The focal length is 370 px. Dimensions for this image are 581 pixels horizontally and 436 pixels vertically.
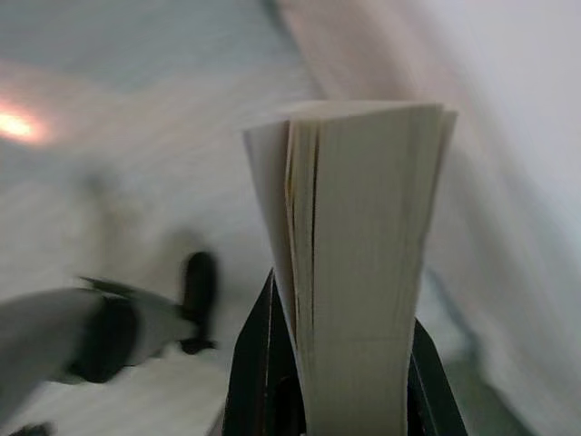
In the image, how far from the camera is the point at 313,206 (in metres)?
0.060

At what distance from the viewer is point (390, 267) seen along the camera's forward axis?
62 millimetres

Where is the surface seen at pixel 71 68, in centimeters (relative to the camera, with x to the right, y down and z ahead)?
(-49.3, -32.3, 82.0)

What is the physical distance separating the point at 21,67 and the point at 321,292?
1072mm

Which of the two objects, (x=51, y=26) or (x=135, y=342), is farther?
(x=51, y=26)

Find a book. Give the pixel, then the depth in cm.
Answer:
(358, 262), 6.2 cm

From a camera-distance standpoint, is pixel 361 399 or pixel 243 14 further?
pixel 243 14

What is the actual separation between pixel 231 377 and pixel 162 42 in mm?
866

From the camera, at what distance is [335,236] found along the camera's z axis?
0.061m

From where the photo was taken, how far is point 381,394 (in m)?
0.066

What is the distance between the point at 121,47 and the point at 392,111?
2.985 ft

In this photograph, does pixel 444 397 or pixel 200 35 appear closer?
pixel 444 397

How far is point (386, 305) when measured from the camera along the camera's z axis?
63 mm

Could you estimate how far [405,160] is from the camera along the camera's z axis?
5.8 centimetres

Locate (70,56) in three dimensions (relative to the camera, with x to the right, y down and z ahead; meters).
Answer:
(-0.497, -0.351, 0.824)

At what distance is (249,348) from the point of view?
7.1cm

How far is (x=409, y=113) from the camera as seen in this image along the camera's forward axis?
56 mm

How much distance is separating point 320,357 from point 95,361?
12.36 inches
